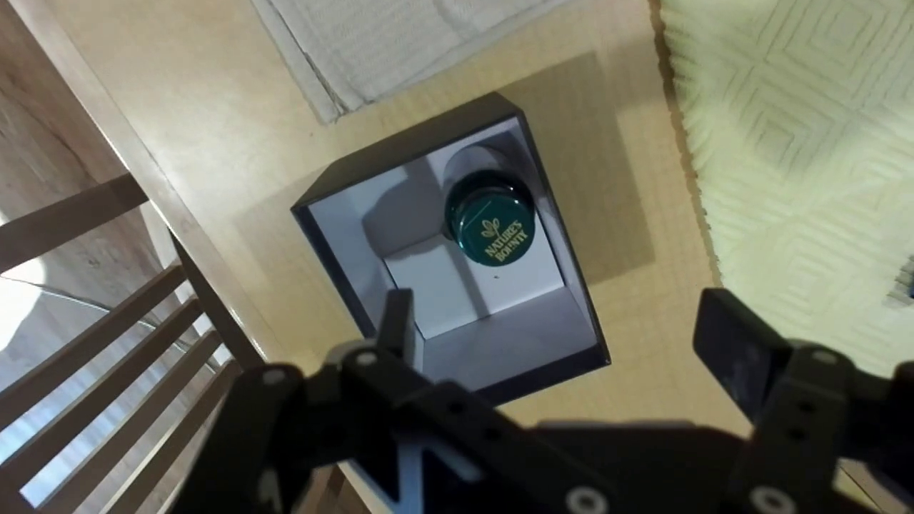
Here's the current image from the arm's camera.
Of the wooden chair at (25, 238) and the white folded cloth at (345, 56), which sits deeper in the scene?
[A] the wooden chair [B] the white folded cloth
A
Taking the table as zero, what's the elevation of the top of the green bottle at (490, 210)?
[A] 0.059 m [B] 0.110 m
B
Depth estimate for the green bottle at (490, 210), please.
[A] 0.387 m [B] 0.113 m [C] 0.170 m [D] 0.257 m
D
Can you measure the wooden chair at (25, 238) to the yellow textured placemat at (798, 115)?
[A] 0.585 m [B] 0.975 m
A
